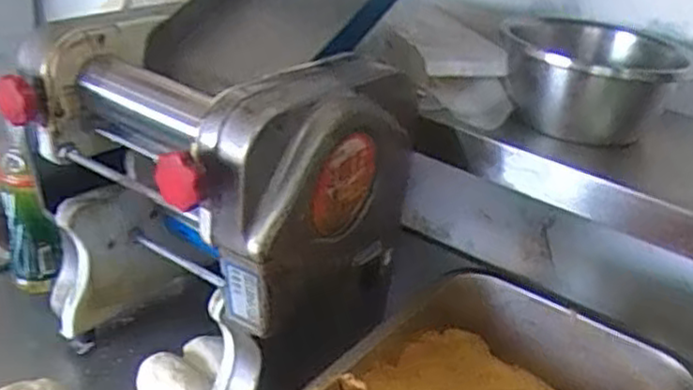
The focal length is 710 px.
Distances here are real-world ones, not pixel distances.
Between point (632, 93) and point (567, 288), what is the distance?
1.360 ft

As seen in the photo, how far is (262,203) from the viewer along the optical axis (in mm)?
554

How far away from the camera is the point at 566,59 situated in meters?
0.696

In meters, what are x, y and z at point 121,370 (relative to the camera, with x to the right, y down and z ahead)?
(-0.240, 0.187, 0.754)

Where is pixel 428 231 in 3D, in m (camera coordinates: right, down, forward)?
(0.130, 0.057, 1.136)

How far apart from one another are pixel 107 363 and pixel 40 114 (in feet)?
0.944

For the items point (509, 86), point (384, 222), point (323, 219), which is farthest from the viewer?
point (384, 222)

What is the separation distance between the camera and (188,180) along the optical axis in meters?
0.517

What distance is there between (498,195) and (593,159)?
264 mm

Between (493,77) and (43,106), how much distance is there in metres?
0.469

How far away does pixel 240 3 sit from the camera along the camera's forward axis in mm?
806

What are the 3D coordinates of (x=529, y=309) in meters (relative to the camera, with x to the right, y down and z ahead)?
(0.189, 0.119, 0.741)

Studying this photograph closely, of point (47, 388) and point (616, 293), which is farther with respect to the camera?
point (616, 293)

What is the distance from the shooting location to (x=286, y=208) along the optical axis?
553mm

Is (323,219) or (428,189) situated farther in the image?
(428,189)

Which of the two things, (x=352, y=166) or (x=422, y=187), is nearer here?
(x=352, y=166)

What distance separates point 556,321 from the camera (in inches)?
28.77

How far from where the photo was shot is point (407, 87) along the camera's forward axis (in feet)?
2.497

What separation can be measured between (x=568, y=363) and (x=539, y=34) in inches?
13.57

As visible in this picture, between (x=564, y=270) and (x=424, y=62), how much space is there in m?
0.420

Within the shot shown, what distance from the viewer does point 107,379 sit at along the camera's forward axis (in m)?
0.746

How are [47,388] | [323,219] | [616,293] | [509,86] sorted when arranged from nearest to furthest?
[323,219] → [47,388] → [509,86] → [616,293]

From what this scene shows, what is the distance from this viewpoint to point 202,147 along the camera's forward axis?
1.820 ft
